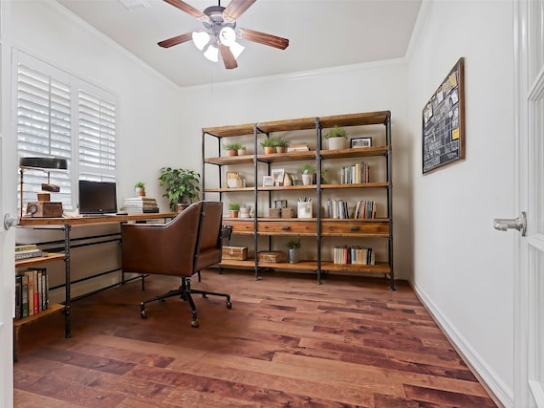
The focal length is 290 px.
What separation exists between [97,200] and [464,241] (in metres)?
2.92

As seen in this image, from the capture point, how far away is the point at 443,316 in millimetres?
2010

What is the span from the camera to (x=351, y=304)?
2501mm

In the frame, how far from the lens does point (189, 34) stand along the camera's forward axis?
2.28 metres

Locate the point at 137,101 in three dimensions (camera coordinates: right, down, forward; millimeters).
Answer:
(-1596, -1210, 3428)

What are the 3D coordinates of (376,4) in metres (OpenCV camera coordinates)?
(0.87, -1.67, 2.44)

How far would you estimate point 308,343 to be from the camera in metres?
1.79

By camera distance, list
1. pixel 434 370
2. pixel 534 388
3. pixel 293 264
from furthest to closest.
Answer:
pixel 293 264, pixel 434 370, pixel 534 388

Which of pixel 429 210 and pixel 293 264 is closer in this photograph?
pixel 429 210

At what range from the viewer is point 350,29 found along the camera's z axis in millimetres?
2793

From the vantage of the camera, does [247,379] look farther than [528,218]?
Yes

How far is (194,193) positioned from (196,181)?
0.25 meters

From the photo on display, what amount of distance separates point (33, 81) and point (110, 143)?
84 centimetres

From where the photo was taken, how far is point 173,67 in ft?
11.8

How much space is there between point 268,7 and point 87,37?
1.75 metres

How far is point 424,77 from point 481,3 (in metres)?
1.17

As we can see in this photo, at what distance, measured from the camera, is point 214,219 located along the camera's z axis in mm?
2431

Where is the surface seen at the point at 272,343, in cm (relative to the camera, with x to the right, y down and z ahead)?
(0, 86, 179)

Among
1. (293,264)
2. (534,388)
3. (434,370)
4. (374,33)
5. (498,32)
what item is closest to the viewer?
(534,388)

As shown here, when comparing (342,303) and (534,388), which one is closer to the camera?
(534,388)

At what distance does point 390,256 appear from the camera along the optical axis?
2.95 m

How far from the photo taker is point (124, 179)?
10.6 ft

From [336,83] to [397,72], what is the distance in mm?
706
